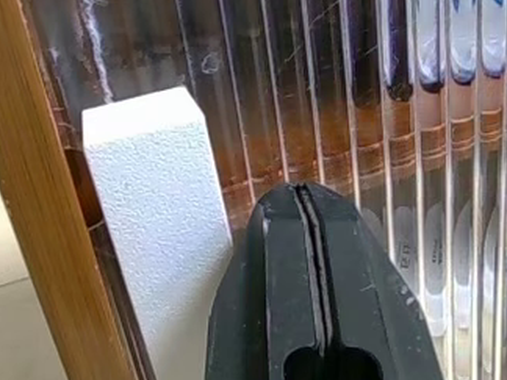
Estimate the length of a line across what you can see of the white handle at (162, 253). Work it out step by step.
Physical size: about 1.7 cm
Endpoints: (121, 264), (230, 236)
Size in pixels = sqrt((230 - 121)^2 + (264 - 236)^2) = 113 px
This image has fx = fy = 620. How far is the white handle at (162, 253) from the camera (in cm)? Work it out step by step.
Distance from the camera = focal length * physical size / size in pixels = 620 * 1.7 / 113 = 9.3 cm
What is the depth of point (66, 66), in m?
0.098
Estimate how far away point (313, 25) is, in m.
0.112
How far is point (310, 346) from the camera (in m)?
0.069
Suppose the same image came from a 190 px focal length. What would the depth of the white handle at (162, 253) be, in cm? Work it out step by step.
Distance from the camera = focal length * physical size / size in pixels = 190 * 1.7 / 113 = 2.9 cm
